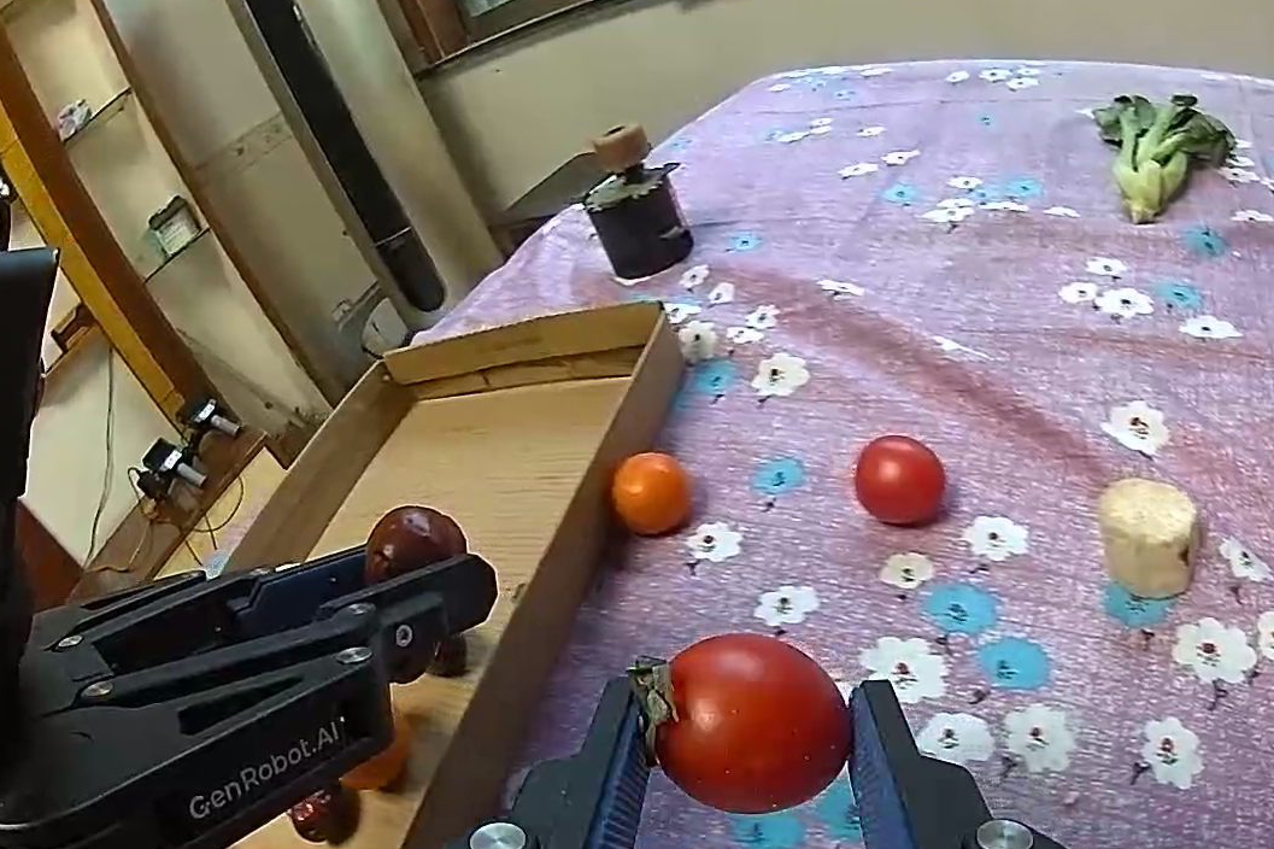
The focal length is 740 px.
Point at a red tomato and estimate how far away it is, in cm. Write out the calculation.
Position in the image: (756, 722)
Opposite edges: (741, 814), (771, 636)
Span in pixels = √((771 - 741)² + (814 - 636)²) = 181 px
True span ≈ 2.9 cm
Depth = focal length × true span / span in pixels = 740 × 2.9 / 181 = 11.9 cm
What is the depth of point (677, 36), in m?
1.380
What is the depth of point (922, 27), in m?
1.125
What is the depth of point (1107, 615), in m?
0.207
